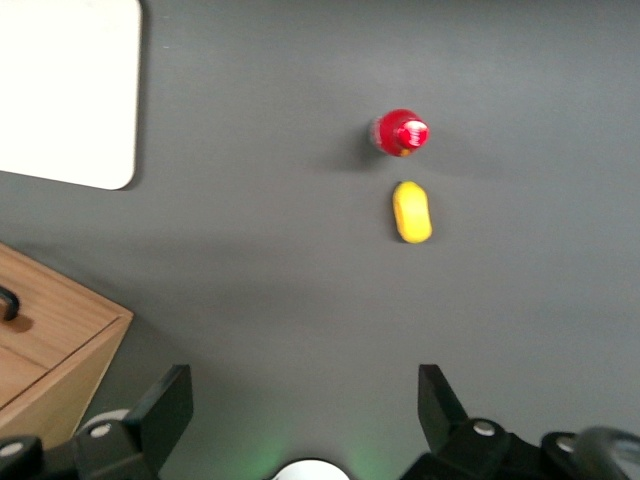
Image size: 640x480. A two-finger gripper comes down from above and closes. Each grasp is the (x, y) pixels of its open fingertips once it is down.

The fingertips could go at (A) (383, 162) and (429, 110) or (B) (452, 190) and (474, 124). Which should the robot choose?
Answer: A

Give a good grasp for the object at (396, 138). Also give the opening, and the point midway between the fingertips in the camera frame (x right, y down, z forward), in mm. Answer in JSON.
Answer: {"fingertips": [[377, 162], [436, 109]], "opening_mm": 76, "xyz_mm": [81, -103, 380]}

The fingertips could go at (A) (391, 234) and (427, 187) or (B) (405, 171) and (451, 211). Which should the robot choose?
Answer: A

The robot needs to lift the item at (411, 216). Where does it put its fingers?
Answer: [[388, 215], [431, 207]]

